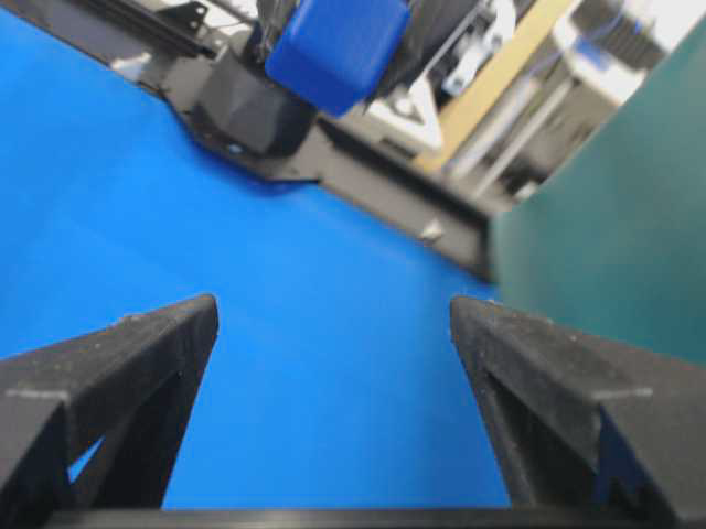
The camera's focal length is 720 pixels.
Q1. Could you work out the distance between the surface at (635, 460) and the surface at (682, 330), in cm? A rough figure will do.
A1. 58

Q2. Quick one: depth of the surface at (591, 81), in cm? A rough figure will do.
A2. 203

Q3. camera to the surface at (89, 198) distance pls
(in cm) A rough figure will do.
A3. 59

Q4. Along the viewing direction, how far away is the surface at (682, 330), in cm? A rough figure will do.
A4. 60

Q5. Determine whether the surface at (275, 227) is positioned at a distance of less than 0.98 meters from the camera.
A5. Yes

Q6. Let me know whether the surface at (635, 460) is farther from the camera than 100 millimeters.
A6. No

